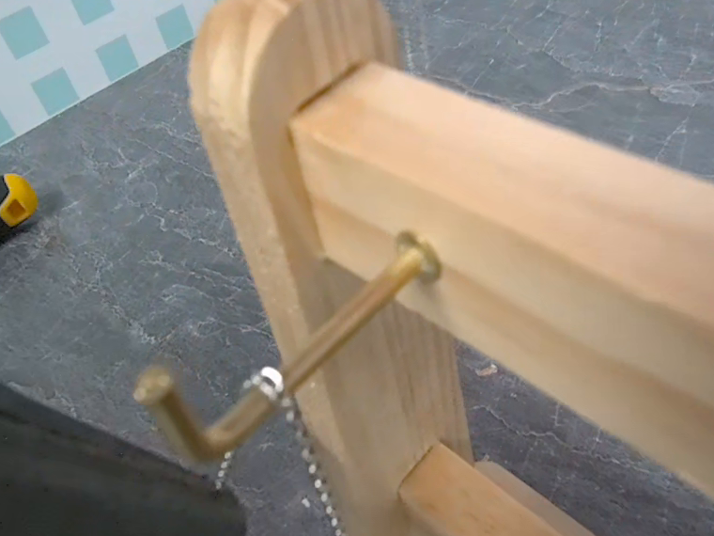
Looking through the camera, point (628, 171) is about 6.1 cm away.
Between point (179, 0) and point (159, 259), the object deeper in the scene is point (179, 0).
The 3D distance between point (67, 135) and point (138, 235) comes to 13.9 cm.
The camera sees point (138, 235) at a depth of 37.2 cm.
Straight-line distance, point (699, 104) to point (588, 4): 13.3 cm.
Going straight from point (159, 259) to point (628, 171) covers 32.4 cm.
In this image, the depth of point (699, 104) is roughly 35.2 cm.
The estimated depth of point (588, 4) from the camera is 44.8 cm.
